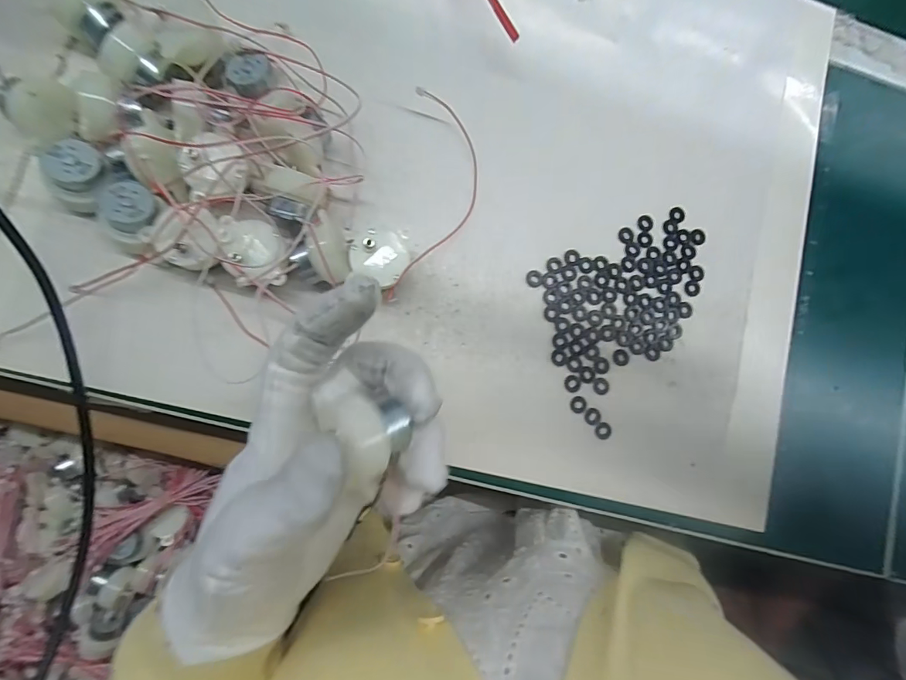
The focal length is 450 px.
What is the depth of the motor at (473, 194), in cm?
26.1
